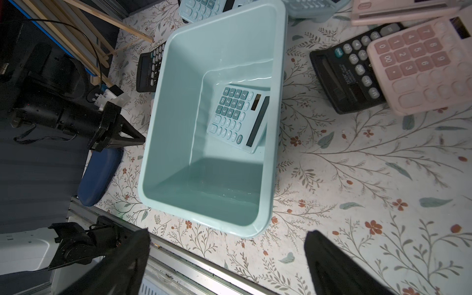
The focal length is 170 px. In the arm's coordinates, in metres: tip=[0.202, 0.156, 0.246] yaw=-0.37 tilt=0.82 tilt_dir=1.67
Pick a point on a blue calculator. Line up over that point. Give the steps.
Blue calculator: pixel (238, 120)
Going straight down, the gripper lands at: (268, 216)
Error right in the picture ≈ -0.081 m
Error up in the picture ≈ 0.159 m
Picture right, in the arm's axes = (cos(yaw), sin(yaw)) = (cos(-0.37), sin(-0.37)) = (0.932, -0.362)
Picture up, in the arm's axes = (-sin(yaw), cos(yaw)) = (0.362, 0.932)
Move = error right * picture right + error up * picture up = -0.081 * (0.932, -0.362) + 0.159 * (0.362, 0.932) = (-0.018, 0.178) m
New position = tip + move = (0.202, 0.156) + (-0.018, 0.178) = (0.184, 0.334) m
Distance to move = sqrt((-0.018)^2 + 0.178^2) = 0.179 m
Lined up to begin with (within 0.02 m)? 0.179 >= 0.02, so no
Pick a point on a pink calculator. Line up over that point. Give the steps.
Pink calculator: pixel (421, 57)
Going straight down, the gripper lands at: (268, 216)
Error right in the picture ≈ 0.202 m
Error up in the picture ≈ 0.194 m
Picture right, in the arm's axes = (cos(yaw), sin(yaw)) = (cos(-0.37), sin(-0.37)) = (0.932, -0.362)
Picture up, in the arm's axes = (-sin(yaw), cos(yaw)) = (0.362, 0.932)
Move = error right * picture right + error up * picture up = 0.202 * (0.932, -0.362) + 0.194 * (0.362, 0.932) = (0.258, 0.108) m
New position = tip + move = (0.202, 0.156) + (0.258, 0.108) = (0.460, 0.264) m
Distance to move = sqrt(0.258^2 + 0.108^2) = 0.280 m
Lined up to begin with (within 0.02 m)? 0.280 >= 0.02, so no
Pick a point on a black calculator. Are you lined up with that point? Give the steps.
Black calculator: pixel (341, 64)
Going straight down, the gripper lands at: (268, 216)
Error right in the picture ≈ 0.112 m
Error up in the picture ≈ 0.221 m
Picture right, in the arm's axes = (cos(yaw), sin(yaw)) = (cos(-0.37), sin(-0.37)) = (0.932, -0.362)
Picture up, in the arm's axes = (-sin(yaw), cos(yaw)) = (0.362, 0.932)
Move = error right * picture right + error up * picture up = 0.112 * (0.932, -0.362) + 0.221 * (0.362, 0.932) = (0.184, 0.165) m
New position = tip + move = (0.202, 0.156) + (0.184, 0.165) = (0.386, 0.321) m
Distance to move = sqrt(0.184^2 + 0.165^2) = 0.247 m
Lined up (within 0.02 m)? 0.247 >= 0.02, so no
